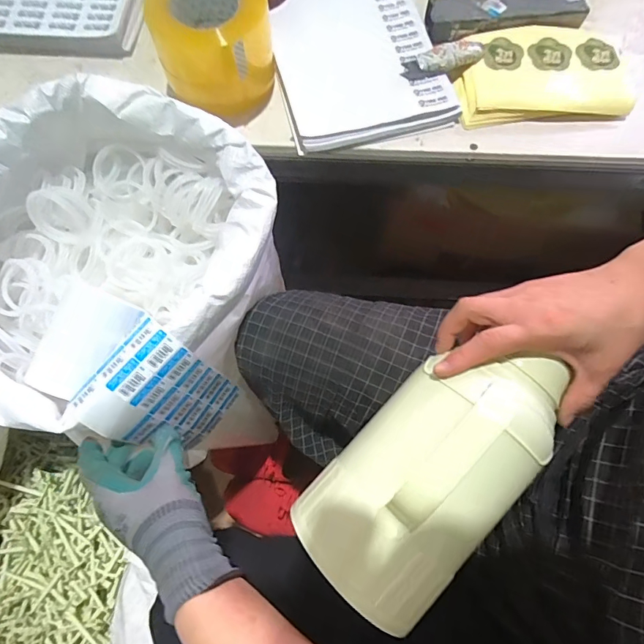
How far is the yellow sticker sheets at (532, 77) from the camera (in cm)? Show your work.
Edges: (452, 84), (627, 74)
Real span: about 22.5 cm
Apparent span = sqrt((627 - 452)^2 + (84 - 74)^2) = 175 px
Focal length: about 410 px
Depth = focal length * real span / apparent span = 410 * 22.5 / 175 = 52.7 cm
